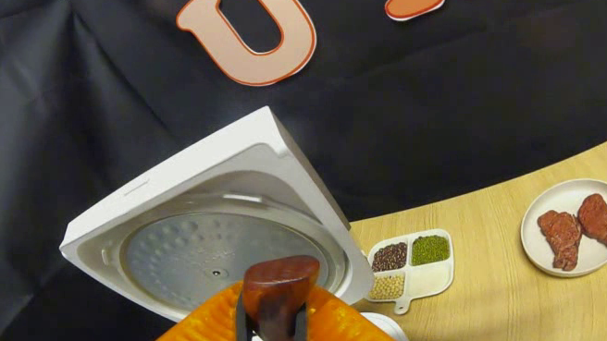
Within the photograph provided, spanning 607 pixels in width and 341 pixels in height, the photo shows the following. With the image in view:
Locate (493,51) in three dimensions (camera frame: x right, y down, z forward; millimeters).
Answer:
(399, -260, 466)

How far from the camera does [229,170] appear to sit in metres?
0.155

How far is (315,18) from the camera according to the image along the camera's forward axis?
0.540 metres

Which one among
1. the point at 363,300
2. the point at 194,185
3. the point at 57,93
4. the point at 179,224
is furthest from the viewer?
the point at 57,93

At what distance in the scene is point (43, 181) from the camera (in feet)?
1.578

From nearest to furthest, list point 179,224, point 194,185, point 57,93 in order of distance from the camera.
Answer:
point 194,185
point 179,224
point 57,93

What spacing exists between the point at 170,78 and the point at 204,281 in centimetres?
75.1

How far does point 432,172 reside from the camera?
2.313ft

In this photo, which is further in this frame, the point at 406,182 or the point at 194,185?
the point at 406,182

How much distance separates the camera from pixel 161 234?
0.641 ft

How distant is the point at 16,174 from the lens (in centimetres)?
42.0

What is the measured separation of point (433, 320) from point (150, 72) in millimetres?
994

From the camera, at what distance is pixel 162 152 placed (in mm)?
840

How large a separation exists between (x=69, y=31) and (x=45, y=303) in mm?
957

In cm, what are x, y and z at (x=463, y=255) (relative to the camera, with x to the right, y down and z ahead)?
(28.6, 17.4, 45.3)

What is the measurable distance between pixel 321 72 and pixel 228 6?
0.286 m

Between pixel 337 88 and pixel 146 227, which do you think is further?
pixel 337 88

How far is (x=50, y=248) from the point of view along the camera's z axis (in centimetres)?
43.6

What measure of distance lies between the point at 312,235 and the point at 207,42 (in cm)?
66.8

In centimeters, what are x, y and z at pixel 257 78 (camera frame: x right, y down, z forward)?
(-11.0, -25.8, 69.1)

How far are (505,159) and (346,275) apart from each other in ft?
1.984

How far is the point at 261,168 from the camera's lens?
156 millimetres

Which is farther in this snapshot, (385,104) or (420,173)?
(420,173)
